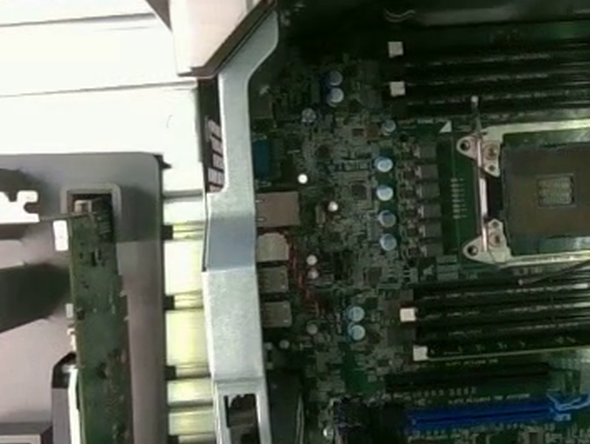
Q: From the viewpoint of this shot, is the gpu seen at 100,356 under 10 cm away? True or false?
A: False.
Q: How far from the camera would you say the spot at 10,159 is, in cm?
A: 37.2
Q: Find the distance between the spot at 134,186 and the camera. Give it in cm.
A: 36.7
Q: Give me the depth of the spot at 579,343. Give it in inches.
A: 13.2
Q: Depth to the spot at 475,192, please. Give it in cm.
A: 34.5
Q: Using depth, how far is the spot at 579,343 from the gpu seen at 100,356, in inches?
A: 9.5
